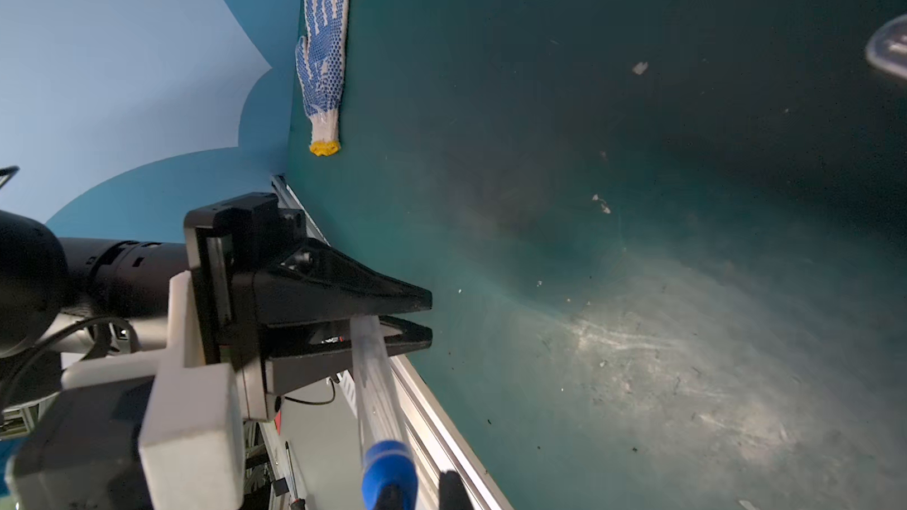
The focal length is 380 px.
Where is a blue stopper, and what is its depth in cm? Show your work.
Location: (387, 466)
Edges: (361, 486), (418, 489)
Size in the image = √((418 - 361)² + (489 - 486)²) = 57 px
Actual size ≈ 1.4 cm
Depth = focal length · actual size / size in the image = 380 · 1.4 / 57 = 9.3 cm
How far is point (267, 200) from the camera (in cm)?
17.2
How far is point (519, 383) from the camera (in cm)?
25.3
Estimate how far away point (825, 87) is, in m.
0.131
